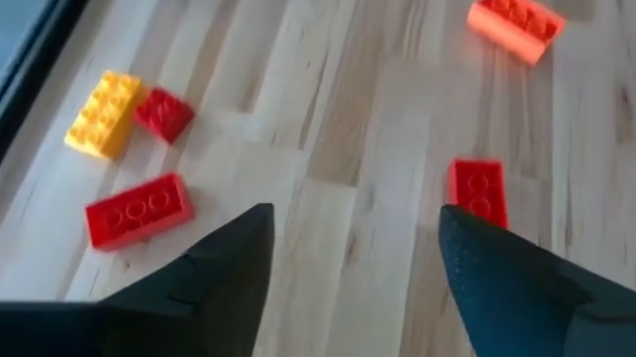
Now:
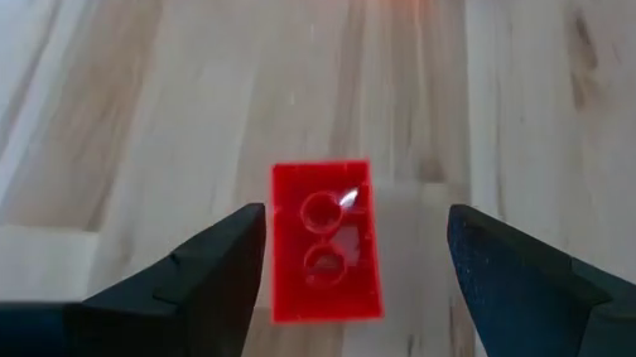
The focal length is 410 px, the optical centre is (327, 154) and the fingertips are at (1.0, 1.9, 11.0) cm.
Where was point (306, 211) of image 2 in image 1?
[470, 182]
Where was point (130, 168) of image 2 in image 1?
[369, 156]
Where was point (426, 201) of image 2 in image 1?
[526, 187]
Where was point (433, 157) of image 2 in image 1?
[530, 164]
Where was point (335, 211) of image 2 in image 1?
[484, 184]
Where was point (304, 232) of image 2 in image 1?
[470, 192]
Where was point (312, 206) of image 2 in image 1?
[473, 180]
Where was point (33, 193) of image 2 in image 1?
[322, 165]
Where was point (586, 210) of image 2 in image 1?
[619, 202]
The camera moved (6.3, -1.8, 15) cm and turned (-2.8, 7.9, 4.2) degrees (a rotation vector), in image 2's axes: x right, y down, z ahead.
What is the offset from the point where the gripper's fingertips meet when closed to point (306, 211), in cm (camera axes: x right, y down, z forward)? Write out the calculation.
Same point in image 1: (470, 182)
Lens distortion: small
Without the rotation = (470, 182) rotated by (2.8, -7.9, -4.2) degrees = (410, 153)
Parallax in x = 410 − 306 = 104 px
Pixels from centre = 410 − 327 = 83 px
Depth = (focal length × move right − pixels from centre × move ahead) / parallax = (410 × 6.3 − 83 × 15) / 104 = (2583 − 1245) / 104 = 1338 / 104 = 12.9 cm
Right of the camera = (x − centre x) × depth / focal length = (306 − 327) × 12.9 / 410 = -0.7 cm
Down from the camera = (y − centre y) × depth / focal length = (211 − 154) × 12.9 / 410 = 1.8 cm
Offset = (right, down, depth) − fingertips = (-0.7, 1.8, 12.9) − (1.0, 1.9, 11.0) = (-1.7, -0.1, 1.9) cm
Would the fingertips close on that exact spot? no
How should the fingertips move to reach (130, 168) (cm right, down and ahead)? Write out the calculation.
Same point in image 1: (369, 156)
Lens distortion: small
Without the rotation = (369, 156) rotated by (2.8, -7.9, -4.2) degrees = (312, 135)
Parallax in x = 312 − 130 = 182 px
Pixels from centre = 312 − 327 = -15 px
Depth = (focal length × move right − pixels from centre × move ahead) / parallax = (410 × 6.3 − (-15) × 15) / 182 = (2583 − (-225)) / 182 = 2808 / 182 = 15.4 cm
Right of the camera = (x − centre x) × depth / focal length = (130 − 327) × 15.4 / 410 = -7.4 cm
Down from the camera = (y − centre y) × depth / focal length = (168 − 154) × 15.4 / 410 = 0.5 cm
Offset = (right, down, depth) − fingertips = (-7.4, 0.5, 15.4) − (1.0, 1.9, 11.0) = (-8.4, -1.4, 4.4) cm
Would the fingertips close on that exact spot? no
